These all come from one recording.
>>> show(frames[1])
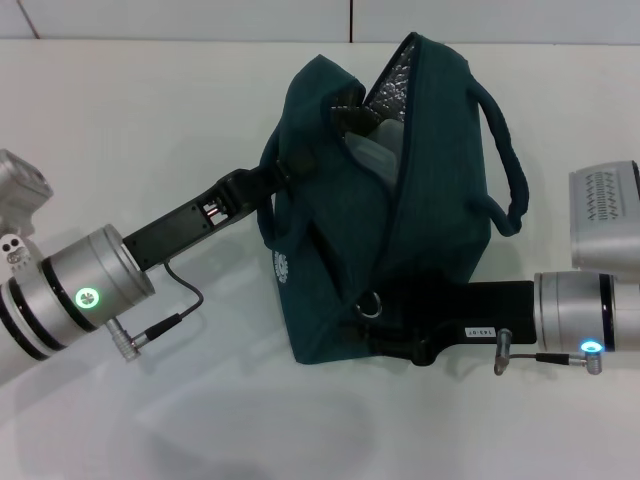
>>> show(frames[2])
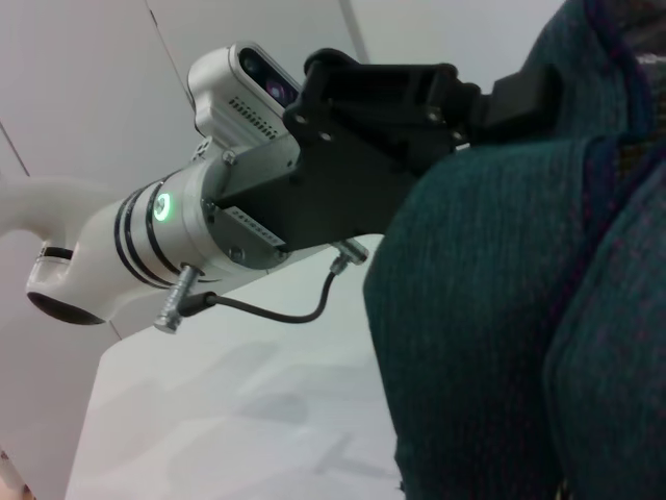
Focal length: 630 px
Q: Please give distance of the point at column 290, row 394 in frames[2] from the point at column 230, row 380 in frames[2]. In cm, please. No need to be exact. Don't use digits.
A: seven centimetres
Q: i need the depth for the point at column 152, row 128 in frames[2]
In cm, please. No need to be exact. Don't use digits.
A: one hundred thirty-six centimetres
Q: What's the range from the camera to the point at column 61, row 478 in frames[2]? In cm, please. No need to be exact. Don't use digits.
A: one hundred fifty-six centimetres
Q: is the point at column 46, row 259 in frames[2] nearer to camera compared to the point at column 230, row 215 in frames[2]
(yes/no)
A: no
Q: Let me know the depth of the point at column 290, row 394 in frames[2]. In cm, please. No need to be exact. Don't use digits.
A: forty-six centimetres
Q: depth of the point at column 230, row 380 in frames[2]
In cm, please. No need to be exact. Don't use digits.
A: fifty-one centimetres
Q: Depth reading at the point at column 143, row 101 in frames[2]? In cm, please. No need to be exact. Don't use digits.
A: one hundred thirty-four centimetres
